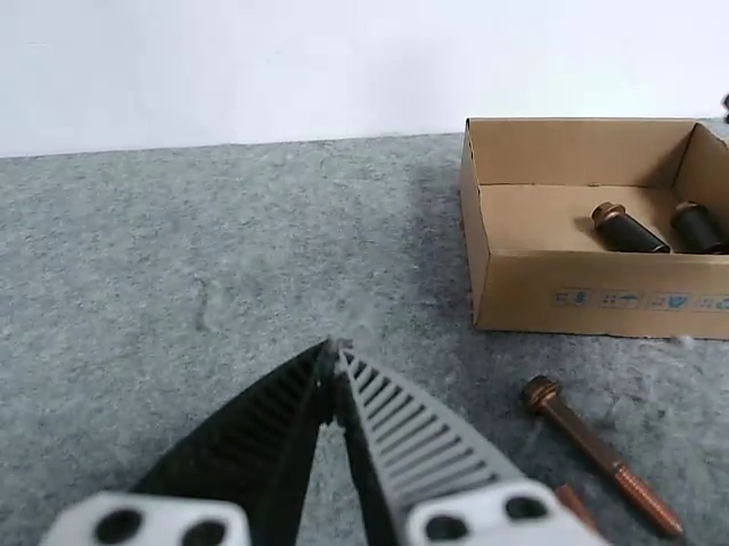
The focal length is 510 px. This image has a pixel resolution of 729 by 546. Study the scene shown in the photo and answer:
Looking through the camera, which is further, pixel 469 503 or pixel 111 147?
pixel 111 147

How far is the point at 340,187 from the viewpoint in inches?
15.21

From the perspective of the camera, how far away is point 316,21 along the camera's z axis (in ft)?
1.283

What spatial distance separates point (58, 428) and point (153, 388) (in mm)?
43

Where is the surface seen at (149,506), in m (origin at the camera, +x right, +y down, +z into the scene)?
(-0.031, 0.034, 0.074)

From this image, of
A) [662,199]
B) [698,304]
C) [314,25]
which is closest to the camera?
[698,304]

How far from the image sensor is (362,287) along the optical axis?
298mm

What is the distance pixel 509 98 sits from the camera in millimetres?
433

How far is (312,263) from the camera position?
31.8cm

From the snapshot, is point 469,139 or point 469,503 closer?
point 469,503

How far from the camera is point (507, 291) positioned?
0.244 m

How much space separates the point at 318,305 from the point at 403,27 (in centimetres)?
23.9

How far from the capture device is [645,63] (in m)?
0.417

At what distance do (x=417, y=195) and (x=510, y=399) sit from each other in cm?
18.1

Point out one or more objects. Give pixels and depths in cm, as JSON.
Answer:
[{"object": "loose bolt", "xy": [598, 456], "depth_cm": 20.4}]

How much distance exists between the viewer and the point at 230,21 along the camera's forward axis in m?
0.390

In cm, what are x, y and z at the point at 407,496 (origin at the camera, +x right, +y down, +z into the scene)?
(0.7, 3.6, 8.3)
